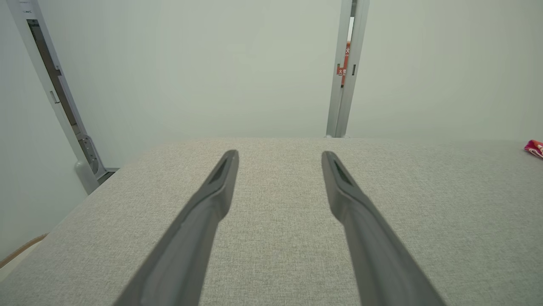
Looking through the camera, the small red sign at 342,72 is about 69.8 cm away.
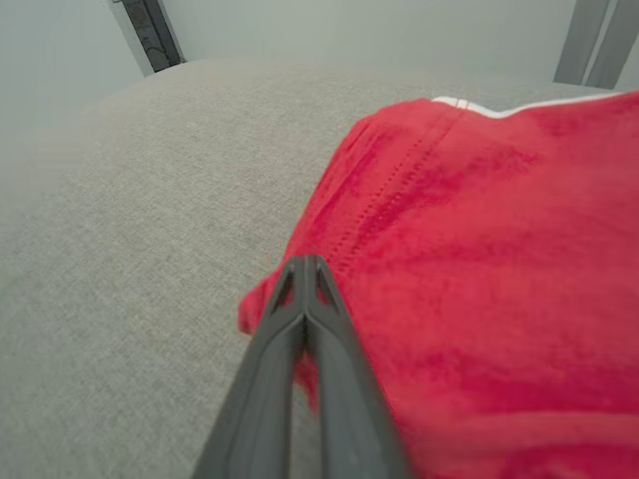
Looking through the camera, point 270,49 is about 76.3 cm away.
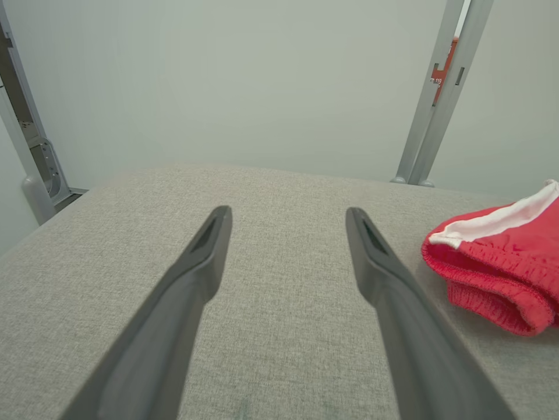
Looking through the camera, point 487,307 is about 19.7 cm away.
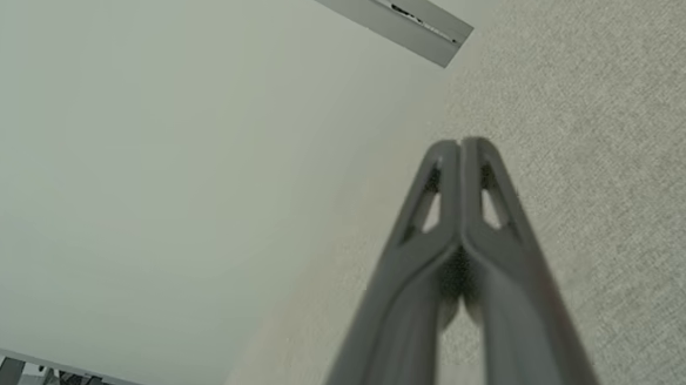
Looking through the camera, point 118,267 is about 111.7 cm away.
